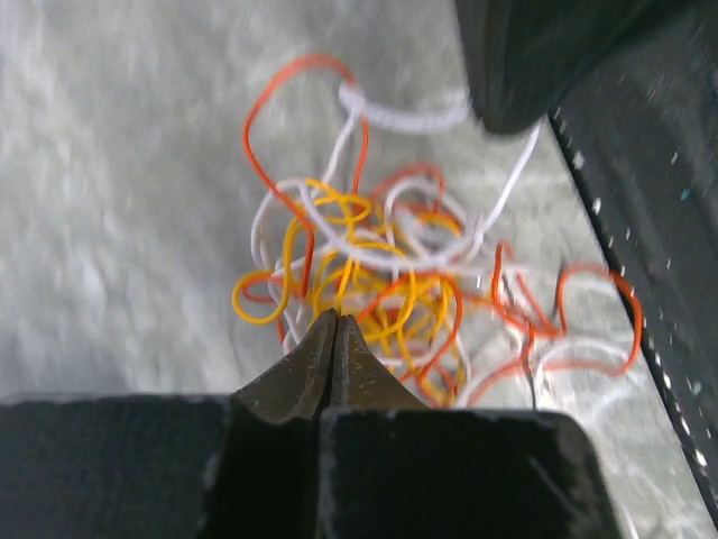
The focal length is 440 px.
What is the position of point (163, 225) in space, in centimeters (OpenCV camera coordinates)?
(-8.4, -2.0, 19.0)

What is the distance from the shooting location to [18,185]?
0.189 m

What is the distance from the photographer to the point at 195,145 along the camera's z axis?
0.613 feet

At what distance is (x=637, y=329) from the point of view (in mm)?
189

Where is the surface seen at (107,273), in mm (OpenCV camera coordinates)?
(-110, 0, 191)

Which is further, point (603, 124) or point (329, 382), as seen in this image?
point (603, 124)

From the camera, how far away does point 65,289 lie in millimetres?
192

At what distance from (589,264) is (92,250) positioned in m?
0.216

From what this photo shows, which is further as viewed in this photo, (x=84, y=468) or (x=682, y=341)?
(x=682, y=341)

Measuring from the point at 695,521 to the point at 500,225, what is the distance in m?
0.160

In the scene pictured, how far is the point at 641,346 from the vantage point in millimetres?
190

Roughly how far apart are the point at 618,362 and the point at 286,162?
0.168 metres

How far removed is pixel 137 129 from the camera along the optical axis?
0.187 meters

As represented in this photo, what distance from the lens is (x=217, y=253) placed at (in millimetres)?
190

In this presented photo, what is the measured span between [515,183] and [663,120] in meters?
0.066

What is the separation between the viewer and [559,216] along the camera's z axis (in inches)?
7.34

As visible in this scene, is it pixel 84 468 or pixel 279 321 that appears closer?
pixel 84 468
